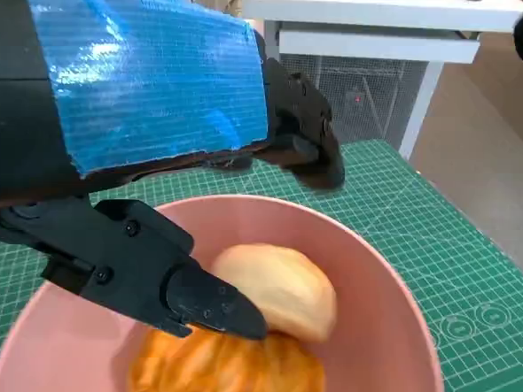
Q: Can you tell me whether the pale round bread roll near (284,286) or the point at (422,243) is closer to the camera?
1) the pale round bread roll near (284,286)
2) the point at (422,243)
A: 1
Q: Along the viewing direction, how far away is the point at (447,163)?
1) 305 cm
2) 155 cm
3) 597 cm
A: 2
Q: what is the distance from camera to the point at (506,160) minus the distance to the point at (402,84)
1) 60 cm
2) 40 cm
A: 2
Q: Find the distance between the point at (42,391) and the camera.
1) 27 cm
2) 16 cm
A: 2
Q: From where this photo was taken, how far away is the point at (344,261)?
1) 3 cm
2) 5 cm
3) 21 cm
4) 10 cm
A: 3
